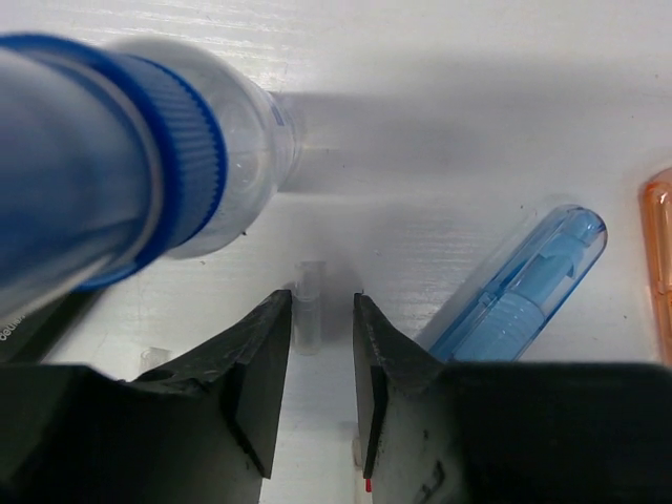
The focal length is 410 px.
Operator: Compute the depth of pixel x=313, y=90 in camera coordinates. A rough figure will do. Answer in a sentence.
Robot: It's about 0.13 m away.
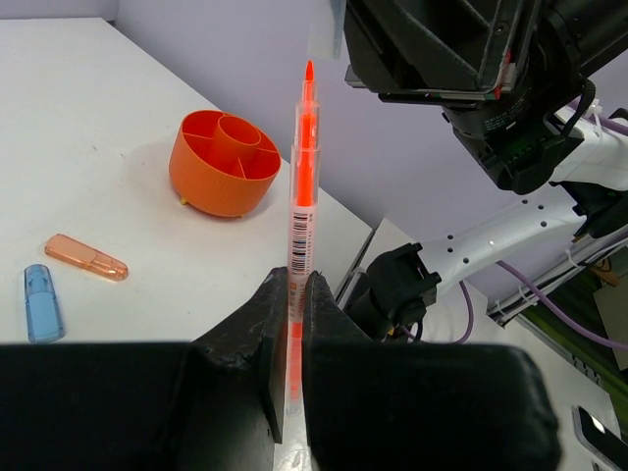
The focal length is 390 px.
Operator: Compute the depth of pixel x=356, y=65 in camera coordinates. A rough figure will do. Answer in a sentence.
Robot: It's about 0.17 m away.
